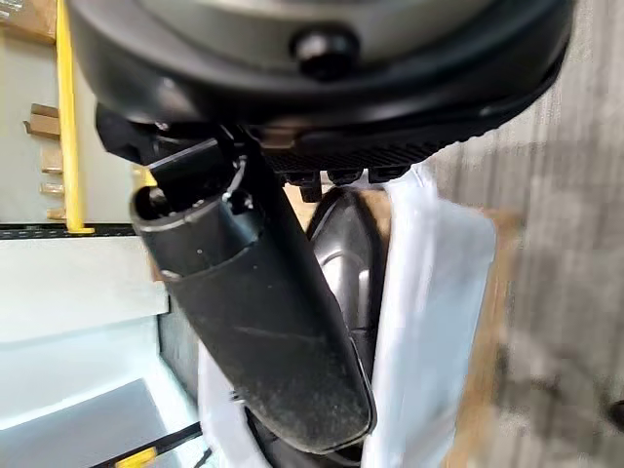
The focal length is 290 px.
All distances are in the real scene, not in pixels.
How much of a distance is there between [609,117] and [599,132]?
0.079 feet

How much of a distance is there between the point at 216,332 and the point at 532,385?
685mm

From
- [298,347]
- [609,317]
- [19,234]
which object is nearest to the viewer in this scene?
[298,347]

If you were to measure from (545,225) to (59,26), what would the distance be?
1.968 m

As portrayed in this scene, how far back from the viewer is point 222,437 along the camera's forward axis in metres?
0.569

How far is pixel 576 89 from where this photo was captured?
1.610 ft

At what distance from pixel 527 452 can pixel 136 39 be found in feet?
2.590

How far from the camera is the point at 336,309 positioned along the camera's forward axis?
88mm

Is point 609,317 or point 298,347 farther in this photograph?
point 609,317

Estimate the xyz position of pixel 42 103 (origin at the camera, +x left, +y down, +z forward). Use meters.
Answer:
(1.311, -0.670, 1.457)

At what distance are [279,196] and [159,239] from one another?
0.028 meters

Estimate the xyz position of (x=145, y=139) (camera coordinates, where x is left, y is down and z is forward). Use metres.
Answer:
(0.033, -0.021, 0.061)

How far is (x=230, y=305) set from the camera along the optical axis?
69 mm

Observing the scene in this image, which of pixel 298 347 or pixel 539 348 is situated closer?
pixel 298 347

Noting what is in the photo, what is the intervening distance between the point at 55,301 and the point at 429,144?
2206 millimetres

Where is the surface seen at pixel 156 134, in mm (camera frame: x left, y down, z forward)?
(31, -22, 61)

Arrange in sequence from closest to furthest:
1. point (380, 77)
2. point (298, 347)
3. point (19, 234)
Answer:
point (380, 77), point (298, 347), point (19, 234)

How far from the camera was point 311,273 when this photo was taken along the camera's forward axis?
0.078 m

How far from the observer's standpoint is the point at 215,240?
0.062m

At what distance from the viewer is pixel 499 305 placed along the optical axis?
570mm

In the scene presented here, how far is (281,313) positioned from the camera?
0.073 meters

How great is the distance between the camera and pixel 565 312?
0.507 meters

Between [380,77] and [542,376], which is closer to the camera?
[380,77]
